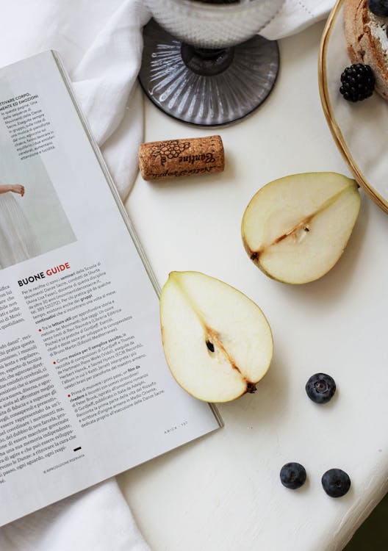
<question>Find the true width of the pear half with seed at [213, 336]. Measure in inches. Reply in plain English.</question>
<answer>To grasp the pear half with seed at [213, 336], the gripper must open about 2.1 inches.</answer>
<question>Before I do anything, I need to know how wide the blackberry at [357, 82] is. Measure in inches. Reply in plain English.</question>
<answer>The real-world width of the blackberry at [357, 82] is close to 0.8 inches.</answer>
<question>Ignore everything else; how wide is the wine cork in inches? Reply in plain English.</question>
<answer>From the image, the width of the wine cork is estimated at 0.7 inches.</answer>
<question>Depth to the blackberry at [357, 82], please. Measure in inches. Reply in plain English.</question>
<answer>The z-distance from the camera to the blackberry at [357, 82] is 16.9 inches.</answer>
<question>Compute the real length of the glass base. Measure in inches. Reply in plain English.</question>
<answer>Along its longest axis, the glass base measures 2.9 inches.</answer>
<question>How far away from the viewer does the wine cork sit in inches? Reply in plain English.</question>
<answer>The wine cork has a depth from the camera of 17.3 inches.</answer>
